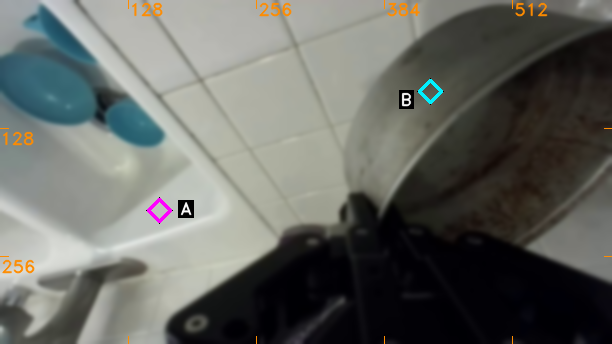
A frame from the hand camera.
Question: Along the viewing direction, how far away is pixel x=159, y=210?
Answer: 655 millimeters

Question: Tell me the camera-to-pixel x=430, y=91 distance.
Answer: 120 millimeters

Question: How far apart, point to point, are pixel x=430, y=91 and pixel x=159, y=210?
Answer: 630 millimeters

